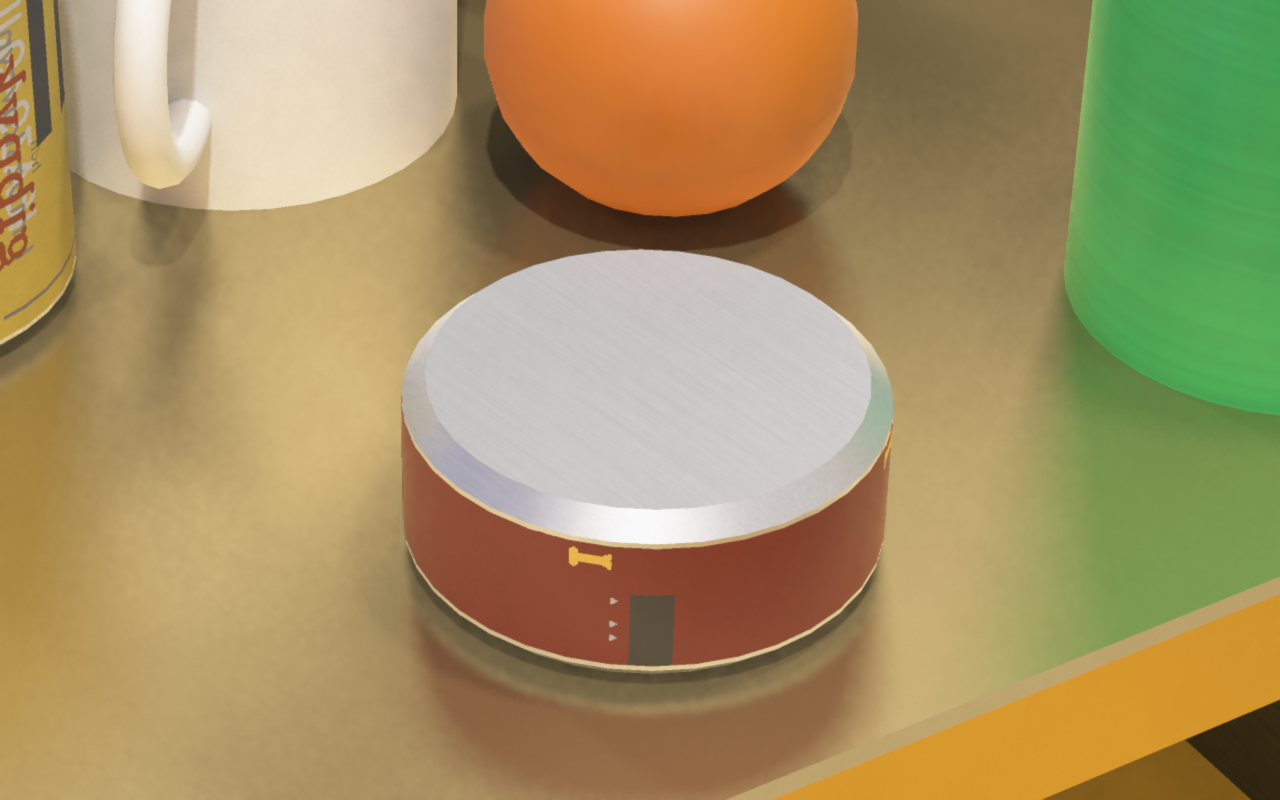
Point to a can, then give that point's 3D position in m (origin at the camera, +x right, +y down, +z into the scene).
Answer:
(645, 460), at (0.001, 0.010, 0.656)

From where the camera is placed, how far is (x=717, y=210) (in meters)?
0.770

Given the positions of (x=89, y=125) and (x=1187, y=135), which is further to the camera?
(x=89, y=125)

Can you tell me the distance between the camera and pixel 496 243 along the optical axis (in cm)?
77.1

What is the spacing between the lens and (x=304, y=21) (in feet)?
2.482

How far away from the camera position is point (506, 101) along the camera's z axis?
761 millimetres

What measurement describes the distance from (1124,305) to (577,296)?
11.1cm

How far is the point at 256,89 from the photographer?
76.2cm

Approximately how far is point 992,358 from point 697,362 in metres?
0.086

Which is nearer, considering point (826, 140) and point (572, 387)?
point (572, 387)

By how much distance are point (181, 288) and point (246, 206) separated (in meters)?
0.030

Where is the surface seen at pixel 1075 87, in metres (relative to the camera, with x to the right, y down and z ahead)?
(0.091, -0.066, 0.825)

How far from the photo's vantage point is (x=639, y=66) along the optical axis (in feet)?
2.417

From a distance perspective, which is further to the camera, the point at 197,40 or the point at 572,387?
the point at 197,40

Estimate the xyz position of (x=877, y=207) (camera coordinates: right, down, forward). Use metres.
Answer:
(0.047, -0.038, 0.785)

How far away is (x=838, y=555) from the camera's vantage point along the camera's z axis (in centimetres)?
66.5

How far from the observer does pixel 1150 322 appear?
28.88 inches

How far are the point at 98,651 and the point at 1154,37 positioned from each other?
21.6cm
